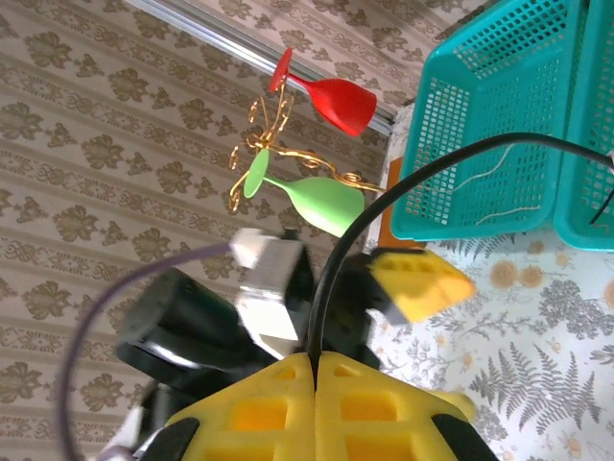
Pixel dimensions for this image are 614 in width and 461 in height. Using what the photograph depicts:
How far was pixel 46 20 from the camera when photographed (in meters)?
0.664

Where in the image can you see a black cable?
[328,279]

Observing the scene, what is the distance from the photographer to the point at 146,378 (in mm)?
692

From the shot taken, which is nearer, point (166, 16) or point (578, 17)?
point (578, 17)

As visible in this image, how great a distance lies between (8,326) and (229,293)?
14.91 inches

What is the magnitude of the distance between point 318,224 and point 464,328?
265 millimetres

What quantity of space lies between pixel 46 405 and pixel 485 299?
0.740 m

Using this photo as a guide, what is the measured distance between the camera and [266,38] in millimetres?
791

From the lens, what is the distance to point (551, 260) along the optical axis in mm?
466

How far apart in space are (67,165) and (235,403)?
2.465ft

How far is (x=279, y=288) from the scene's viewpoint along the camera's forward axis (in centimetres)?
18.9

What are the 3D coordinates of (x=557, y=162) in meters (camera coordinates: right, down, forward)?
(0.256, -0.069, 0.382)

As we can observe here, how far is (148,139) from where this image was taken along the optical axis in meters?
0.731

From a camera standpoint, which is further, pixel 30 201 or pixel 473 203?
pixel 30 201

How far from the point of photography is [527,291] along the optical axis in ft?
1.580

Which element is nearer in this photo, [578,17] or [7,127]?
[578,17]

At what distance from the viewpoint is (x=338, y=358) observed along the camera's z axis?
3.41 inches

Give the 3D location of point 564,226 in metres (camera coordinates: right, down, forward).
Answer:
(0.246, -0.004, 0.357)
